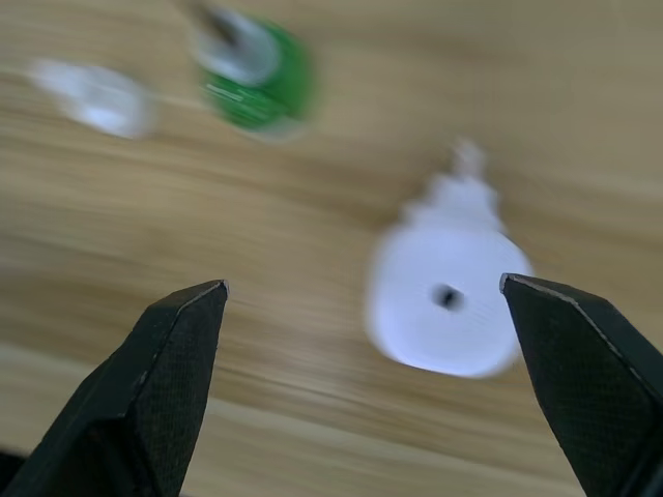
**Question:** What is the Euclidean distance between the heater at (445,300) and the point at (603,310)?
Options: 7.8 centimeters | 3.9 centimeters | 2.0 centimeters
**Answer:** 7.8 centimeters

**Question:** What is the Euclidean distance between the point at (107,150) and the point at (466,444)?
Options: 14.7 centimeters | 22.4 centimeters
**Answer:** 22.4 centimeters

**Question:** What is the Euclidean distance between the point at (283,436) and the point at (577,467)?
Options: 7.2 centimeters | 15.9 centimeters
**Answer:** 15.9 centimeters

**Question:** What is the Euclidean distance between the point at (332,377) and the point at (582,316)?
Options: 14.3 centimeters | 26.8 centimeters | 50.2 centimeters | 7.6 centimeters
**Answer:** 14.3 centimeters

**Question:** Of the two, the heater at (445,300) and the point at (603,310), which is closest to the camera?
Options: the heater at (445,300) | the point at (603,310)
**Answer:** the point at (603,310)

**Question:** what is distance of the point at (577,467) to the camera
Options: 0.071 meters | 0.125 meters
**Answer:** 0.071 meters

